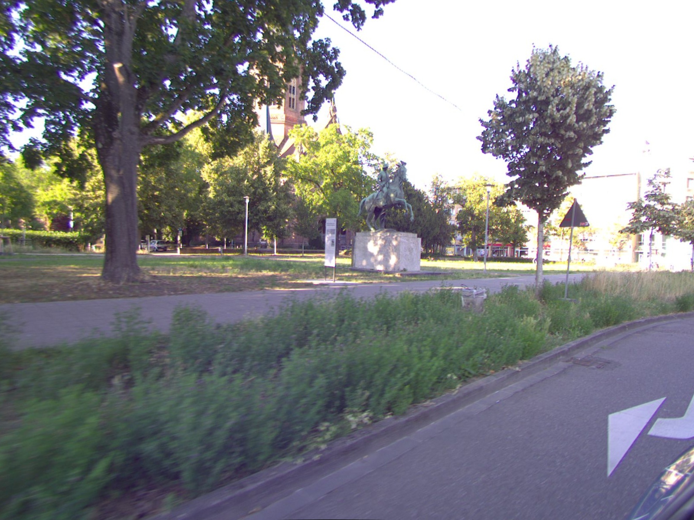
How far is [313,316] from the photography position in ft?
19.3

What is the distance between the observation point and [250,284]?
11765mm

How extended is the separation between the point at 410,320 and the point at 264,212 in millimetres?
34948

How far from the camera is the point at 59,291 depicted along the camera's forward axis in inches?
340

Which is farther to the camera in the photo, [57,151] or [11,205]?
[11,205]

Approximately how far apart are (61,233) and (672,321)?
148ft

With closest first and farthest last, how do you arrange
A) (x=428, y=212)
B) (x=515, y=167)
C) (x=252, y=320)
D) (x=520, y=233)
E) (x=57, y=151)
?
(x=252, y=320), (x=515, y=167), (x=57, y=151), (x=428, y=212), (x=520, y=233)

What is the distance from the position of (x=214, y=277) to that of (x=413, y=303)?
7.32 m

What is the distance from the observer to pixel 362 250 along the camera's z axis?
68.4 feet

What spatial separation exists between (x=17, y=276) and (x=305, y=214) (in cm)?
3846

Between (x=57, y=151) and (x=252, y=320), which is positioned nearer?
(x=252, y=320)

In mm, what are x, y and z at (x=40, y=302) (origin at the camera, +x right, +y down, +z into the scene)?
(-5490, 735, 7546)

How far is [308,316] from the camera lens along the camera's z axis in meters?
6.15

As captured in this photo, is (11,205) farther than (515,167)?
Yes

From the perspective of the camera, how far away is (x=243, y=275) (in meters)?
14.4

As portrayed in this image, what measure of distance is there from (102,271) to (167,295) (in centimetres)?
219

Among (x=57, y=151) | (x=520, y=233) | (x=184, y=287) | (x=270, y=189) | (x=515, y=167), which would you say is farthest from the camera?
(x=520, y=233)

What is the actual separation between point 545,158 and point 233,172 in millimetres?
32724

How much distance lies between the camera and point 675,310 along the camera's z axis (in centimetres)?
1144

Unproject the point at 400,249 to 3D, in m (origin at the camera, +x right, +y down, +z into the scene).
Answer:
(2.35, -0.46, 19.25)

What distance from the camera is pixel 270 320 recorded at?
23.1 feet

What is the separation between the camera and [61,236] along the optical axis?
38968 millimetres

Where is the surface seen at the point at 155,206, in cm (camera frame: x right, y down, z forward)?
(-1597, -428, 3526)
